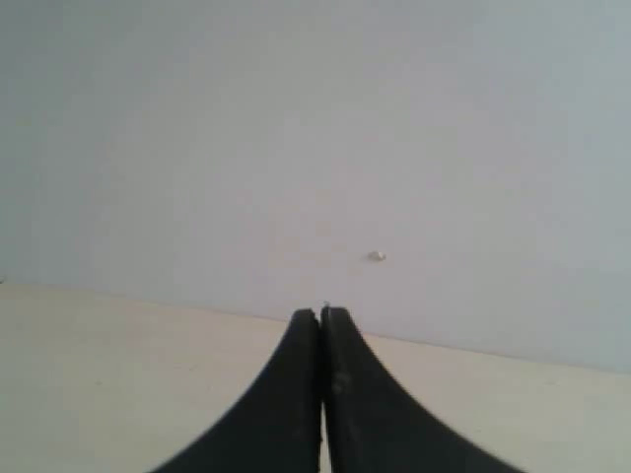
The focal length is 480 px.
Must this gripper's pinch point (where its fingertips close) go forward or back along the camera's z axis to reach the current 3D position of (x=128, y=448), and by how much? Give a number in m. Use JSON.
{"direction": "forward", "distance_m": 0.306}

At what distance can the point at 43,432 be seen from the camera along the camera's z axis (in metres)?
0.425

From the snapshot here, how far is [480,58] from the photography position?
55.9 centimetres

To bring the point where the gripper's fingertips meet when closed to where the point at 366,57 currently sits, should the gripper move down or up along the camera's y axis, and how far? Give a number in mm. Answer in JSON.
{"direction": "up", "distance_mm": 212}

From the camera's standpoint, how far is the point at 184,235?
0.648 meters

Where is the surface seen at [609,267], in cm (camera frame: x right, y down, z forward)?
(39.8, 7.1, 65.9)

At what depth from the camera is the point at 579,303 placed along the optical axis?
678 mm

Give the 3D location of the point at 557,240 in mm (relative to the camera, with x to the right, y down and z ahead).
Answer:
(320, 35, 642)

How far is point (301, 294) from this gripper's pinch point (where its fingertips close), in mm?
564

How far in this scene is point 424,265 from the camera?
657mm

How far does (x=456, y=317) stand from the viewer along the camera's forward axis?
68.7 cm

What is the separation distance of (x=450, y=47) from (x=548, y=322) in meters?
0.406

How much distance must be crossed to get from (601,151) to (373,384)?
631 millimetres

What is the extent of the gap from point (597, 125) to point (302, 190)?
365mm

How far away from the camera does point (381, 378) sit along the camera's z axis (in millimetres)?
83

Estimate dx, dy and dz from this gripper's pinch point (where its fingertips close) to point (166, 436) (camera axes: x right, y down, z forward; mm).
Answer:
(-137, 171, 328)

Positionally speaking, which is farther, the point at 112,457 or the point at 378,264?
the point at 378,264

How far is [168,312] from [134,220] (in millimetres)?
135

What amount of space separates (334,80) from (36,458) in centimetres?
46.7

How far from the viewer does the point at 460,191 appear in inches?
24.31

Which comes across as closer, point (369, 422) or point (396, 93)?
point (369, 422)

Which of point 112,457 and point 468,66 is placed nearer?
point 112,457

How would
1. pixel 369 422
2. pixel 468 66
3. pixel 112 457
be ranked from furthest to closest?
pixel 468 66, pixel 112 457, pixel 369 422

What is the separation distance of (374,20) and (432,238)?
28.2 cm

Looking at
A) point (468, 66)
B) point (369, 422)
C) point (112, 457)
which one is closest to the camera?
point (369, 422)

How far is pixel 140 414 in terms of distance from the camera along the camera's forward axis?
1.541 feet

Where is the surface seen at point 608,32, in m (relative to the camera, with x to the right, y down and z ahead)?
(0.334, -0.207, 0.555)
